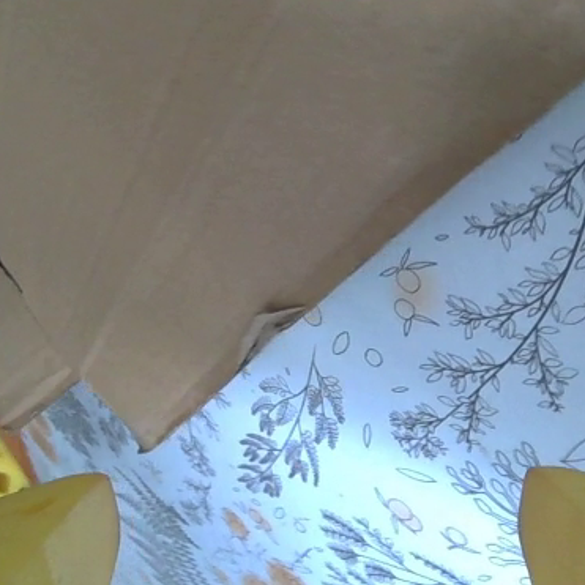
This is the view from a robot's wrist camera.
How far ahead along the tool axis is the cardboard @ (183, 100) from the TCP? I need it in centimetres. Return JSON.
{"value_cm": 9.6}

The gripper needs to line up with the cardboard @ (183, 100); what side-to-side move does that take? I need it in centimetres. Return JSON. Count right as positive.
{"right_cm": -3.4}

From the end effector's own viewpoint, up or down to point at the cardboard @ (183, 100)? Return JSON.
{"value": "up"}

